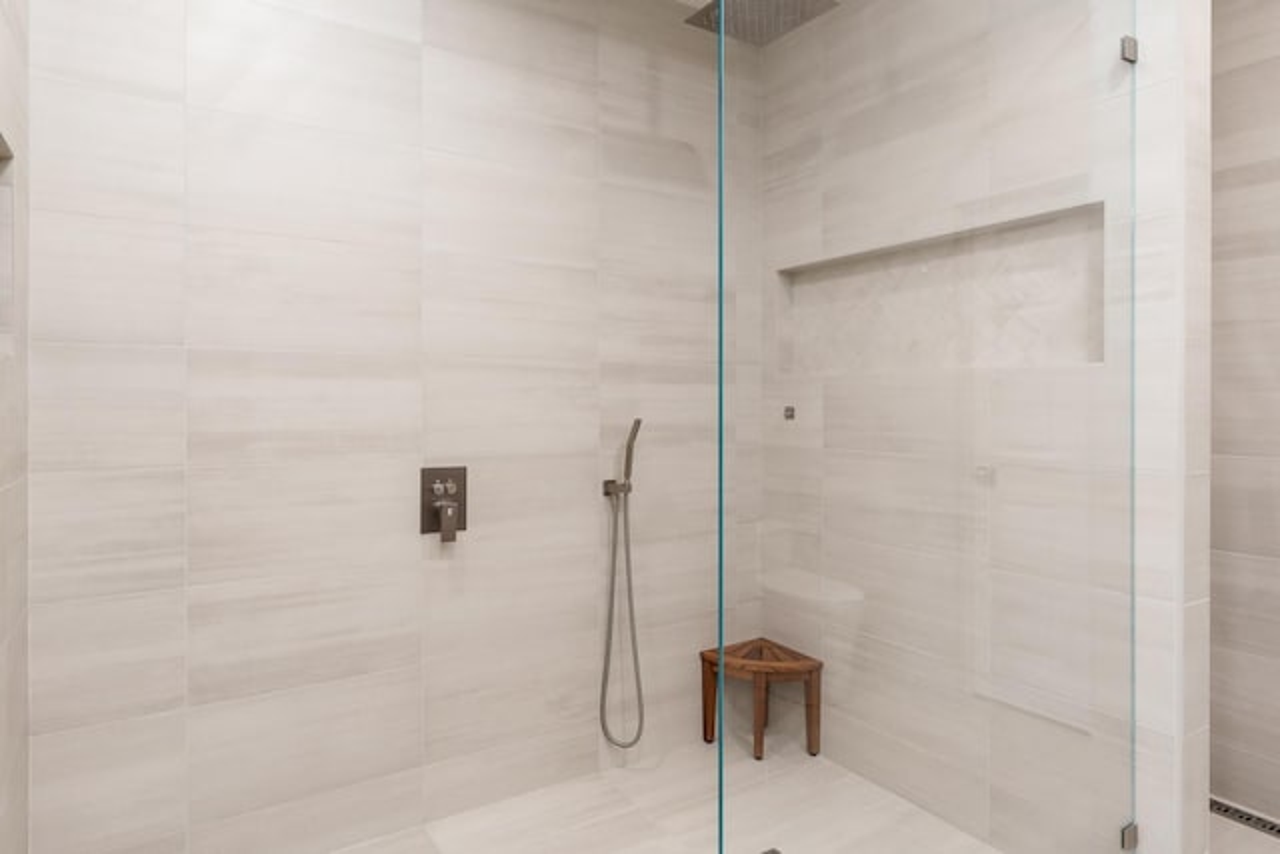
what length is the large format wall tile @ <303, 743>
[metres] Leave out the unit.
0.60

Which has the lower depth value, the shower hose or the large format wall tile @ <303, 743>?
large format wall tile

